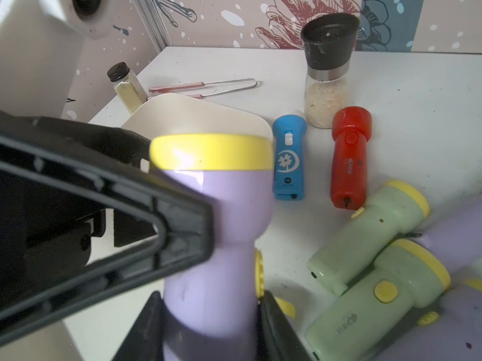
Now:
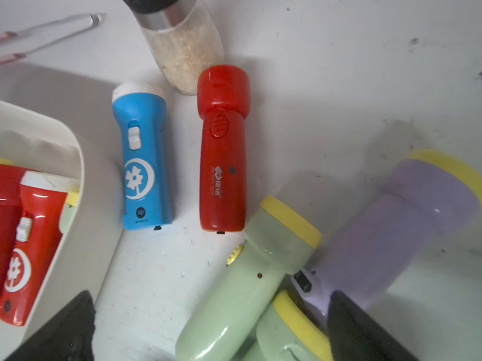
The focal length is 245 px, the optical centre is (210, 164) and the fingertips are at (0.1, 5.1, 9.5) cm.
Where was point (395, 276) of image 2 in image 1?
out of view
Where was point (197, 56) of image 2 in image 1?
[337, 101]
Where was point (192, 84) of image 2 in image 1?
[328, 119]
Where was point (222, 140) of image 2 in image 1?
[353, 145]
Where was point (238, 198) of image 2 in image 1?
[362, 181]
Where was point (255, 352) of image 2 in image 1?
[374, 273]
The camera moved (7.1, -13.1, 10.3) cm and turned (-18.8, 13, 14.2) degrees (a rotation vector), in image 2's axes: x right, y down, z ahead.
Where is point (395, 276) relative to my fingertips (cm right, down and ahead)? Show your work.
Match in image 1: out of view, so can't triangulate
Depth by eye ~ 14.2 cm
Right of the camera ~ 10.7 cm
Down from the camera ~ 6.1 cm
From the fingertips = (right, down, depth) - fingertips = (10.7, 6.1, 14.2) - (0.1, 5.1, 9.5) = (10.6, 1.0, 4.7) cm
Is that point where the fingertips would close? no
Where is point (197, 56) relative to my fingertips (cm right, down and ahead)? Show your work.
Match in image 1: (337, 101)
Lens distortion: small
With the camera's turn undone = (337, 101) rotated by (18.8, -13, -14.2) degrees = (257, -12)
Disparity in y = -12 - 56 = -68 px
Pixels from centre = -12 - 164 = -176 px
Depth = (focal length * move down - pixels from centre * move ahead) / disparity = (245 * (-13.1) - (-176) * 10.3) / (-68) = (-3209.5 - (-1812.8)) / (-68) = -1396.7 / (-68) = 20.5 cm
Right of the camera ~ -1.1 cm
Down from the camera ~ -8.5 cm
From the fingertips = (right, down, depth) - fingertips = (-1.1, -8.5, 20.5) - (0.1, 5.1, 9.5) = (-1.2, -13.6, 11.0) cm
Is that point where the fingertips would close? no
